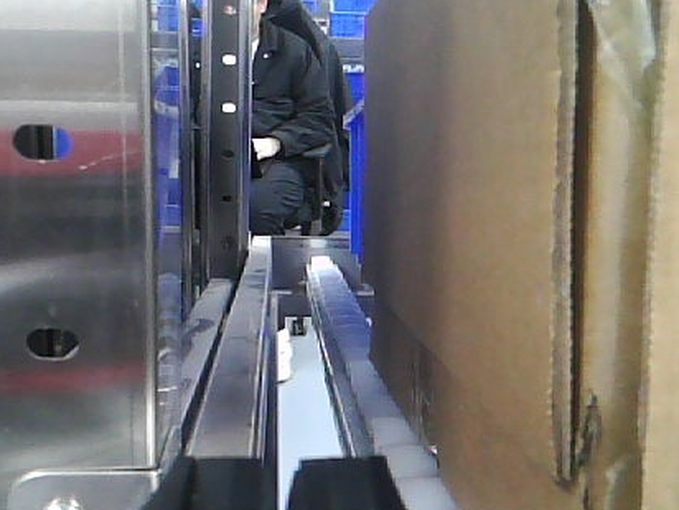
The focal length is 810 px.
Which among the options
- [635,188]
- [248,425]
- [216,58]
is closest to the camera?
[635,188]

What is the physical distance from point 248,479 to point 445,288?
0.708 ft

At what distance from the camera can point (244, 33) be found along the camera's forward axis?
0.82 metres

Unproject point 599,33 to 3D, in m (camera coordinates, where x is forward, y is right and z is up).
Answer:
(0.174, 0.052, 0.045)

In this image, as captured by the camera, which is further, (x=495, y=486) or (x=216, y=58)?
(x=216, y=58)

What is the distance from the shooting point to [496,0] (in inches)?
8.86

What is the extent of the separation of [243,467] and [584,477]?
12.8 centimetres

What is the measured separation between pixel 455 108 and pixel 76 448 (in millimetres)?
165

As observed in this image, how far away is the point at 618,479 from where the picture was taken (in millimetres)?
191

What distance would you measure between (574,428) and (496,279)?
2.12 inches

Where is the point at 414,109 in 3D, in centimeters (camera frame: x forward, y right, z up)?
(33.9, 3.0, 5.9)

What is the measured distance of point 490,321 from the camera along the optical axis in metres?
0.25

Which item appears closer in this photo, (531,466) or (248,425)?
(531,466)

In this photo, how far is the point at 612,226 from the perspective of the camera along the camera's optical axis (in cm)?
18.0

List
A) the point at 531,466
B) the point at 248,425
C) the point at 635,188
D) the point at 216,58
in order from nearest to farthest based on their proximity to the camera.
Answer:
the point at 635,188 < the point at 531,466 < the point at 248,425 < the point at 216,58

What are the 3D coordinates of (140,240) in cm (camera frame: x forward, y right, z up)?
(19.5, -4.8, 0.4)

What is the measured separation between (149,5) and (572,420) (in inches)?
5.44

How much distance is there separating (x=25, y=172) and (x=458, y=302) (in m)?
0.15

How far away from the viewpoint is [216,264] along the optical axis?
0.80 metres

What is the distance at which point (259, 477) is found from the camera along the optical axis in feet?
0.31

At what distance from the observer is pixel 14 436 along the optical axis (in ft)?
0.66

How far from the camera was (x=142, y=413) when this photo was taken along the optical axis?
0.21 meters
